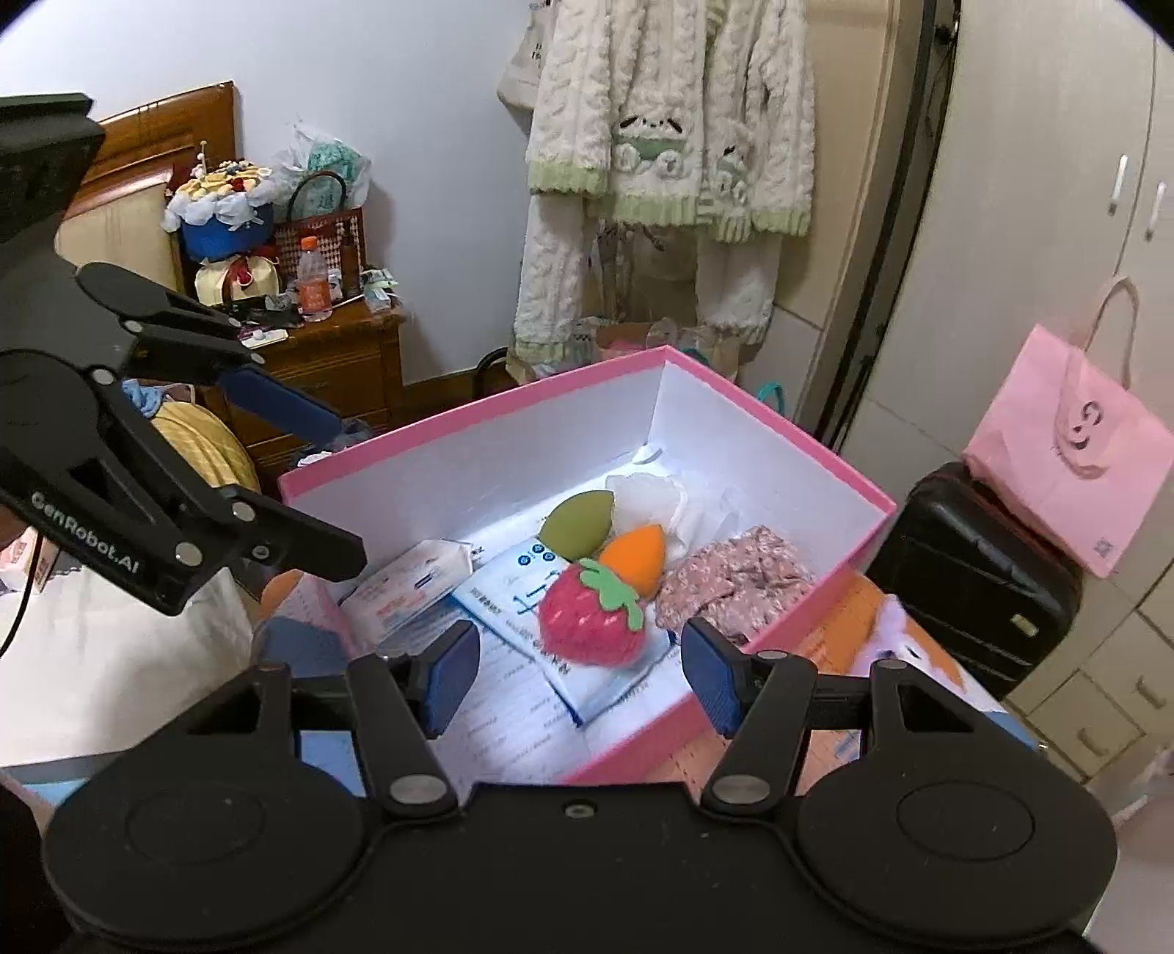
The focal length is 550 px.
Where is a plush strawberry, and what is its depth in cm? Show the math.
Location: (588, 614)
Opposite edges: (538, 612), (643, 612)
Apparent size = 643 - 538 = 105 px
Actual size ≈ 5.4 cm
Distance = focal length · actual size / apparent size = 550 · 5.4 / 105 = 28.3 cm
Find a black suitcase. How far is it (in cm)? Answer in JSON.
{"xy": [996, 594], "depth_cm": 61.6}
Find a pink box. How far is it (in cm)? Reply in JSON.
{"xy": [478, 472], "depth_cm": 34.0}
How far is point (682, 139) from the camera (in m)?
0.715
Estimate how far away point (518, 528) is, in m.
0.383
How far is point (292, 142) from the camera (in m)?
0.892
